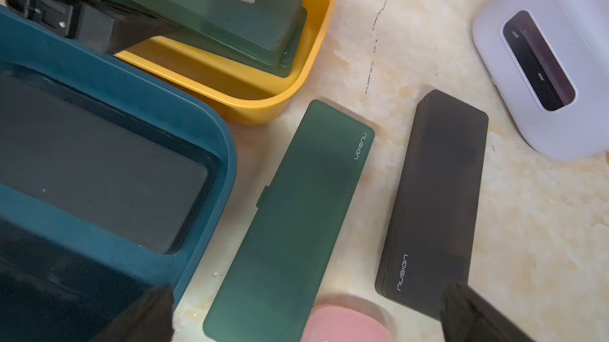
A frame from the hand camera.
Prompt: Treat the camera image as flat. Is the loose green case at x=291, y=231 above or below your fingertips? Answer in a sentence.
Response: The loose green case at x=291, y=231 appears above the fingertips in the camera image.

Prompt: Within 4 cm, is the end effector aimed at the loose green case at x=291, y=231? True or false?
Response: false

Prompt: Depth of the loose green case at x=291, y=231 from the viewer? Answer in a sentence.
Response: Seen from the camera, the loose green case at x=291, y=231 lies at a depth of 23.6 cm.

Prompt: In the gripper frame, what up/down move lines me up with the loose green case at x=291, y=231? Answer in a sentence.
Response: The up/down move of the end effector in its own frame that lines it up with the loose green case at x=291, y=231 is 7.6 cm down.

